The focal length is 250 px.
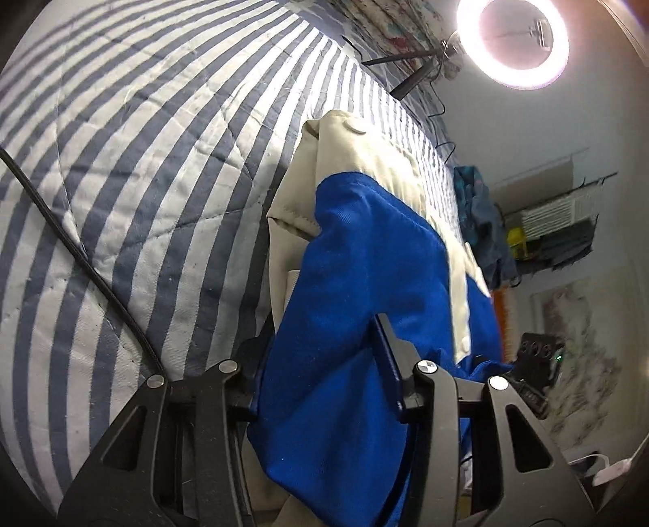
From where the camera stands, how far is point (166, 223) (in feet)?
0.306

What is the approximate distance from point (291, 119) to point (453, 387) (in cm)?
19.7

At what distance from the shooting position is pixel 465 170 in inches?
20.22

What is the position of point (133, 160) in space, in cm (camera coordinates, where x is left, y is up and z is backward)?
(8.9, 4.5, -8.4)

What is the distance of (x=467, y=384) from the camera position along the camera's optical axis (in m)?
0.066

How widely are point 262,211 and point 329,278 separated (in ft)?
0.207

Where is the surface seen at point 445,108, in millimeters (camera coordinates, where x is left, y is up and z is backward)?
(-791, 975, -1295)

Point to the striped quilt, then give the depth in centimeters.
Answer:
(142,142), 8.8 centimeters

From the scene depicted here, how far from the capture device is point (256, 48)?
167 mm

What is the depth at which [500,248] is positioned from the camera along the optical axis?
0.509m

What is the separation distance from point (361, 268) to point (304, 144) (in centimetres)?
8.6

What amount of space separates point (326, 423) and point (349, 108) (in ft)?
0.968

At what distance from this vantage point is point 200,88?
0.118m

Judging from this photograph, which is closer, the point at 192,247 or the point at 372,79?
the point at 192,247

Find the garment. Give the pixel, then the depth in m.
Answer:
[365,260], 0.109 m

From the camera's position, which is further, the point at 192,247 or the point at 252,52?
the point at 252,52

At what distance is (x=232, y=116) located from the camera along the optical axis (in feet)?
0.433

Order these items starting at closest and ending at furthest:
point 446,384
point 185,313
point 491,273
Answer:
point 446,384 < point 185,313 < point 491,273

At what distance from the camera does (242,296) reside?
0.113 meters
